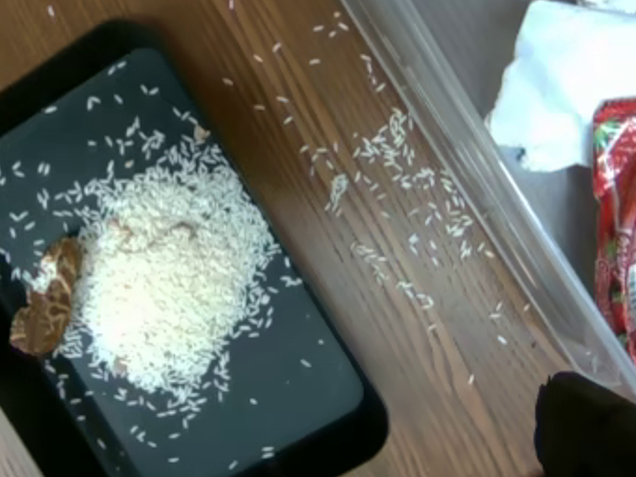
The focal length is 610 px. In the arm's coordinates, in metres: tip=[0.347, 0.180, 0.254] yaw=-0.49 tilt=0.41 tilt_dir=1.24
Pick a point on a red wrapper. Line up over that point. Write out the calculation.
Red wrapper: pixel (633, 200)
Where the gripper would land: (281, 217)
Offset right in the picture: about 0.174 m
Offset up in the picture: about 0.017 m
Picture right, in the arm's axes = (cos(yaw), sin(yaw)) = (cos(-0.49), sin(-0.49)) = (0.882, -0.471)
Picture up, in the arm's axes = (-sin(yaw), cos(yaw)) = (0.471, 0.882)
Move = offset right * picture right + offset up * picture up = 0.174 * (0.882, -0.471) + 0.017 * (0.471, 0.882) = (0.161, -0.067) m
Target = tip + move = (0.347, 0.180) + (0.161, -0.067) = (0.508, 0.113) m
Length of the move = sqrt(0.161^2 + (-0.067)^2) = 0.174 m
Lined up already (within 0.02 m)? 0.174 >= 0.02, so no
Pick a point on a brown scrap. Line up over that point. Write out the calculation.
Brown scrap: pixel (47, 299)
Where the gripper would land: (281, 217)
Offset right in the picture: about -0.134 m
Offset up in the picture: about -0.048 m
Picture right, in the arm's axes = (cos(yaw), sin(yaw)) = (cos(-0.49), sin(-0.49)) = (0.882, -0.471)
Picture up, in the arm's axes = (-sin(yaw), cos(yaw)) = (0.471, 0.882)
Move = offset right * picture right + offset up * picture up = -0.134 * (0.882, -0.471) + (-0.048) * (0.471, 0.882) = (-0.141, 0.021) m
Target = tip + move = (0.347, 0.180) + (-0.141, 0.021) = (0.206, 0.201) m
Length of the move = sqrt((-0.141)^2 + 0.021^2) = 0.143 m
Lined up already (within 0.02 m)? 0.143 >= 0.02, so no
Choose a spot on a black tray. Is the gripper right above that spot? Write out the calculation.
Black tray: pixel (278, 386)
Where the gripper would land: (281, 217)
Offset right in the picture: about 0.000 m
Offset up in the picture: about -0.101 m
Picture right, in the arm's axes = (cos(yaw), sin(yaw)) = (cos(-0.49), sin(-0.49)) = (0.882, -0.471)
Picture up, in the arm's axes = (-sin(yaw), cos(yaw)) = (0.471, 0.882)
Move = offset right * picture right + offset up * picture up = 0.000 * (0.882, -0.471) + (-0.101) * (0.471, 0.882) = (-0.048, -0.089) m
Target = tip + move = (0.347, 0.180) + (-0.048, -0.089) = (0.299, 0.091) m
Length of the move = sqrt((-0.048)^2 + (-0.089)^2) = 0.101 m
Lined up (within 0.02 m)? 0.101 >= 0.02, so no
